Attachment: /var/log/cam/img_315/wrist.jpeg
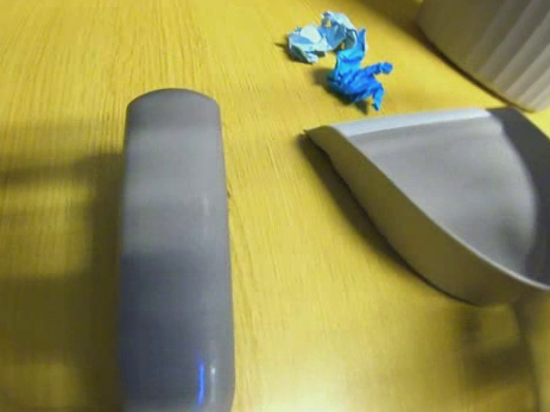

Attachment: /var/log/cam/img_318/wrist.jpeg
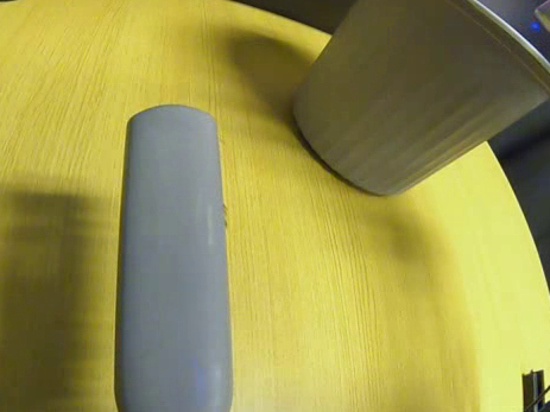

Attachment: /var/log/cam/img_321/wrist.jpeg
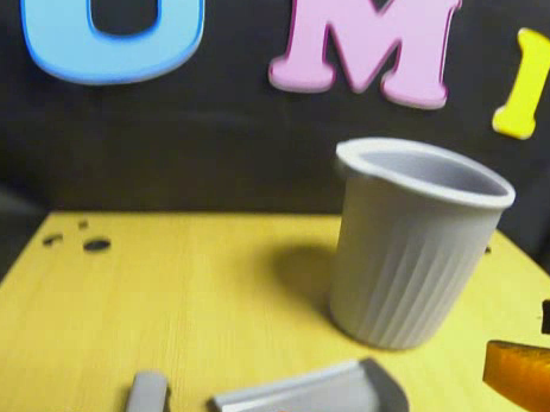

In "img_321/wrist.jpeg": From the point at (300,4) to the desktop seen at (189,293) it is 0.423 meters.
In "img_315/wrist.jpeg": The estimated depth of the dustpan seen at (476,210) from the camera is 0.221 meters.
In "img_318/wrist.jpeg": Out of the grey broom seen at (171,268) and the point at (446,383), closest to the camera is the grey broom seen at (171,268).
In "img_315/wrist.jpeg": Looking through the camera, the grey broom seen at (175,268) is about 0.103 meters away.
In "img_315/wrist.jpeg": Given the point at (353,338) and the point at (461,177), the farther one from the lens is the point at (461,177).
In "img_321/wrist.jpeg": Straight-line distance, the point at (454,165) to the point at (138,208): 0.449 meters.
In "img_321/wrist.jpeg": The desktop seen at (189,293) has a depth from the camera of 0.424 meters.
